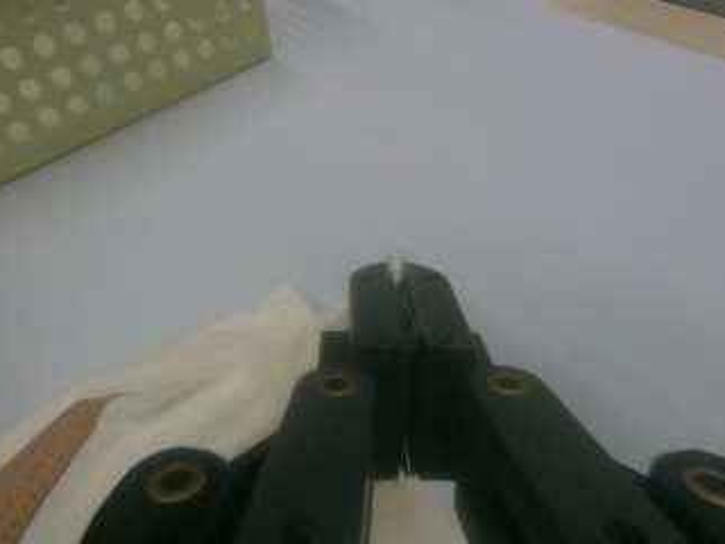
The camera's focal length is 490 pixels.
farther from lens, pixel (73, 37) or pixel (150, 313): Pixel (73, 37)
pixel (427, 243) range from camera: 19.9 centimeters
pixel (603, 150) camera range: 22.7 centimeters
